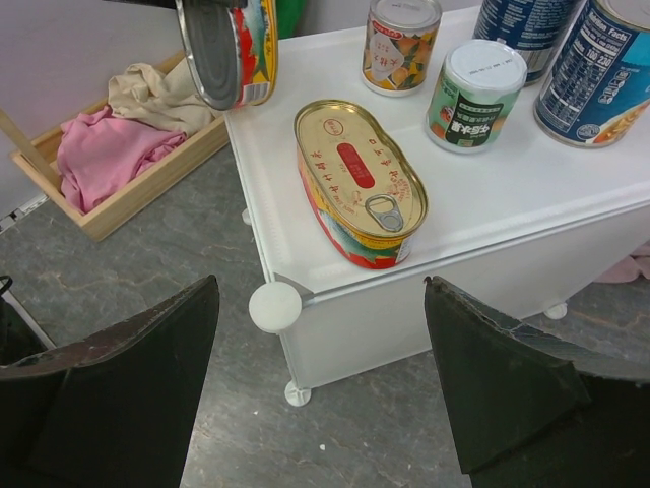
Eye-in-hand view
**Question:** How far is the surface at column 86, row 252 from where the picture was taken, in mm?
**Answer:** 650 millimetres

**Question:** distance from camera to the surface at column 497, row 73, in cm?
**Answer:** 30.8 centimetres

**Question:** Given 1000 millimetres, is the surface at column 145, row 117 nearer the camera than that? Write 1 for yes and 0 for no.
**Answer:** 1

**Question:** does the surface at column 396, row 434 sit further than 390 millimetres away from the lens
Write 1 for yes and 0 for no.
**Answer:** 1

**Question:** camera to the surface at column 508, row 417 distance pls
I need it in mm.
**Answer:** 83 millimetres

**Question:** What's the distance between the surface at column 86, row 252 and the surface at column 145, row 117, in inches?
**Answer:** 10.6 inches

